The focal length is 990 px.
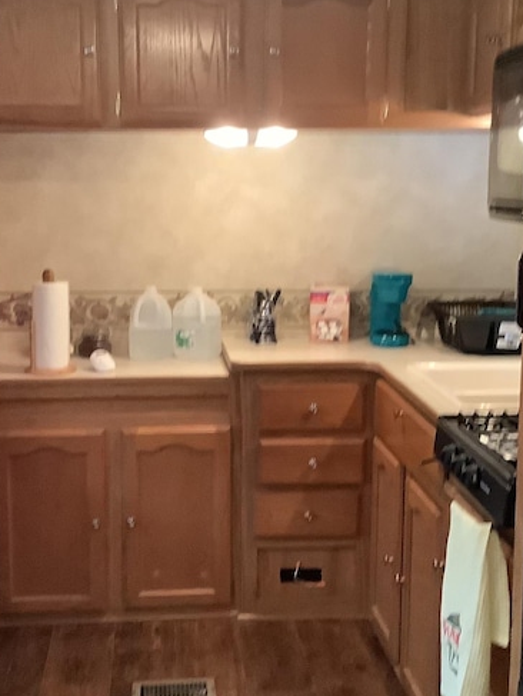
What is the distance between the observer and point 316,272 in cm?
383

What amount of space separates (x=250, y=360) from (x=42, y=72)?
3.80ft

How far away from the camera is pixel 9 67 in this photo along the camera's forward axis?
3098mm

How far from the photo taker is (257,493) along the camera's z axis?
344 cm

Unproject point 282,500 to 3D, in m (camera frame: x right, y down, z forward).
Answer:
(0.07, 0.53, 3.44)

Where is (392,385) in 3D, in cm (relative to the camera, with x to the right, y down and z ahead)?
(42, 12, 319)

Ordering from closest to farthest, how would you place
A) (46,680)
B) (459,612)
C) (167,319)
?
(459,612) < (46,680) < (167,319)

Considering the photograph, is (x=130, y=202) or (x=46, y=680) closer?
(x=46, y=680)

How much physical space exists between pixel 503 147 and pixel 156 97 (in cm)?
115

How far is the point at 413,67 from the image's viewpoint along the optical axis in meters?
3.25

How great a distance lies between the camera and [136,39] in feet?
10.3

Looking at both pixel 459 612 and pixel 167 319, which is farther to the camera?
pixel 167 319

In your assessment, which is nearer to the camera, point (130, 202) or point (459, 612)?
point (459, 612)

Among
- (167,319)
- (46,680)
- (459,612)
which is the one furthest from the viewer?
(167,319)

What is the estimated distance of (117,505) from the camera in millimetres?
3445

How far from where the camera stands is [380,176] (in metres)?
3.79

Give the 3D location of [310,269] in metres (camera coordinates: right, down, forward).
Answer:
(0.19, -0.30, 3.83)

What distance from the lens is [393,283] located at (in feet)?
12.1

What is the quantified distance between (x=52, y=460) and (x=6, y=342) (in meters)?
0.59

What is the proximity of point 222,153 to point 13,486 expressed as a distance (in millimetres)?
1439

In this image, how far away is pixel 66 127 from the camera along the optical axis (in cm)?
318

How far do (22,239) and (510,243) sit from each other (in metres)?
1.87

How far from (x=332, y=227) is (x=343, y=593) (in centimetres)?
137
